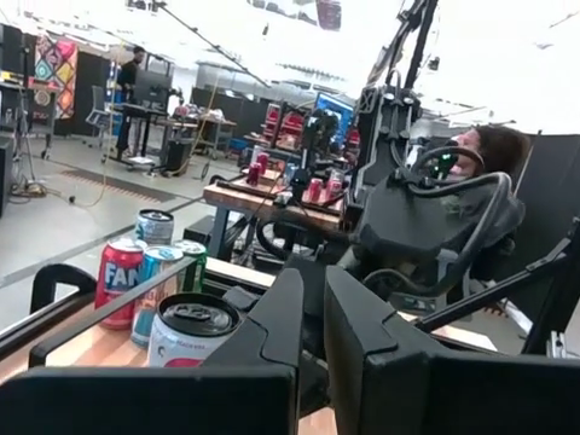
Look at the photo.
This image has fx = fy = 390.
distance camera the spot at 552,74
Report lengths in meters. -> approx. 4.507 meters
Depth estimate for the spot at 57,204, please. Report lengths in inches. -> approx. 146.9 inches
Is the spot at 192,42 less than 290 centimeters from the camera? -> no
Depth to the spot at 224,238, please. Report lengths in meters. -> approx. 1.955 meters
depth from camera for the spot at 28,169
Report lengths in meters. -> approx. 4.405 meters
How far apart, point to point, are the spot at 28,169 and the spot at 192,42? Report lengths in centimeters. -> approx. 267.4 centimeters
